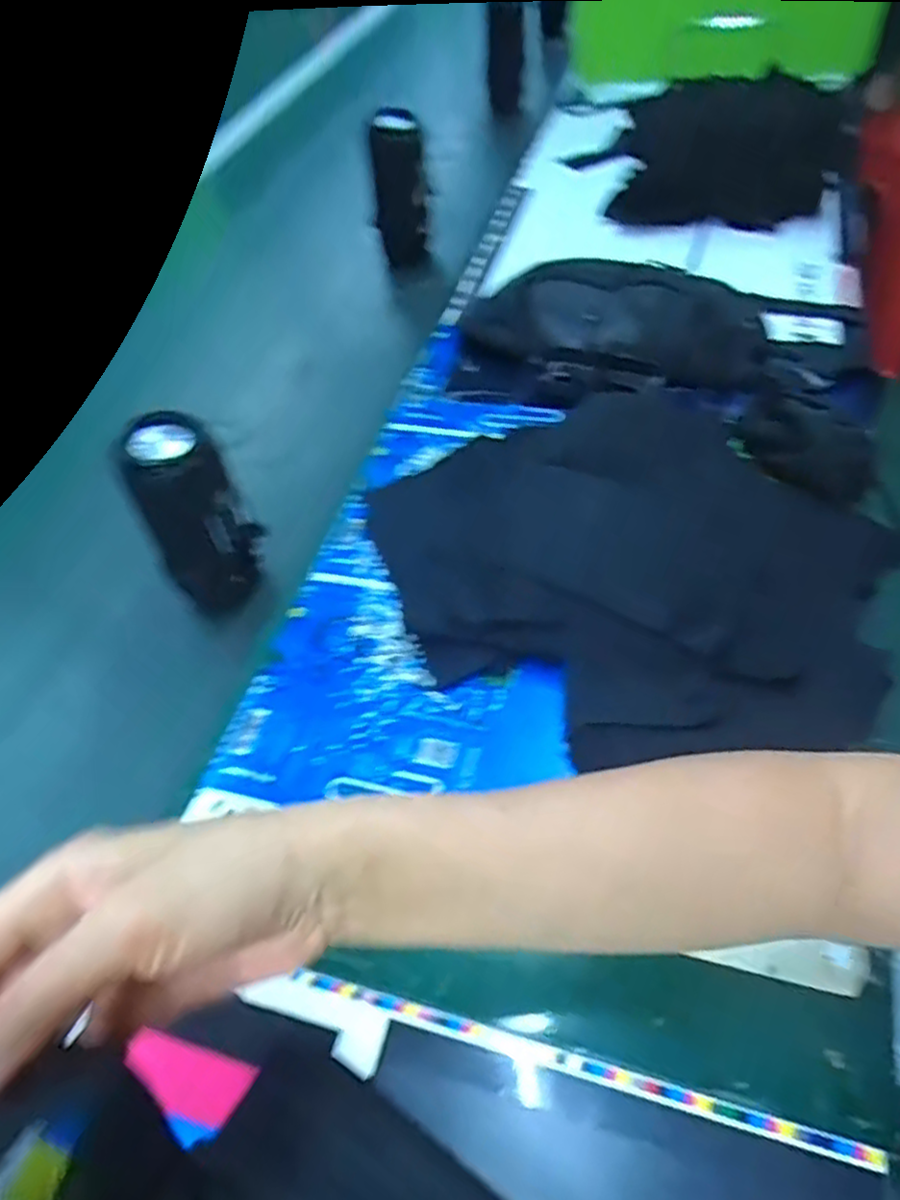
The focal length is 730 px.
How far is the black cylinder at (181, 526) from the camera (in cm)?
50.6
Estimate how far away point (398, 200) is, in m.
0.759
